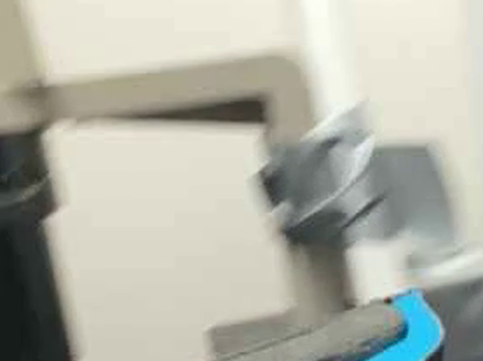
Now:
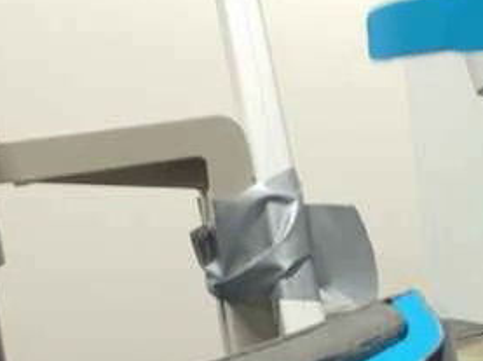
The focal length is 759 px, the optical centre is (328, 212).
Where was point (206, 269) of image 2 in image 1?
[274, 211]
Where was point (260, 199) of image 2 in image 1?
[324, 142]
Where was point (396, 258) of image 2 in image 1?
hidden
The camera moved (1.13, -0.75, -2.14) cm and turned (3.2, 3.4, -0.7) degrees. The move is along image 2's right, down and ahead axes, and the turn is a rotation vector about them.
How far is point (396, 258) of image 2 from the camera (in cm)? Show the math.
Same point in image 1: hidden, so can't triangulate
Depth by eye ≈ 133.2 cm
